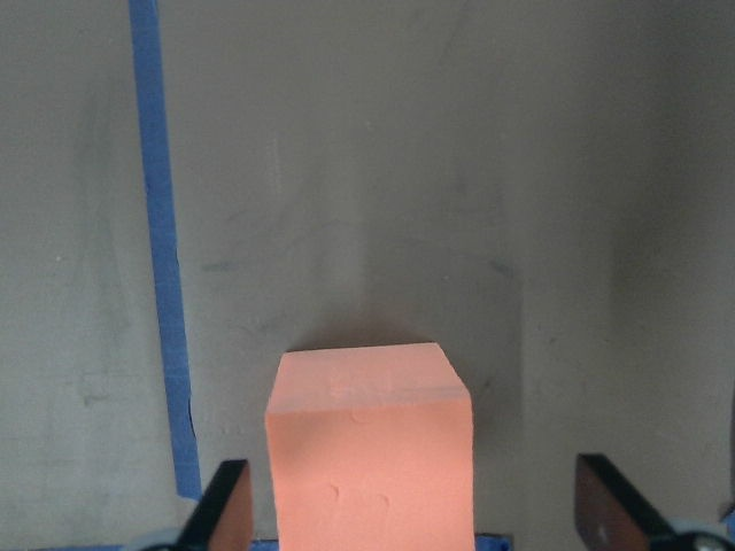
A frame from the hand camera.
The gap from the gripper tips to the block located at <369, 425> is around 1.9 centimetres.
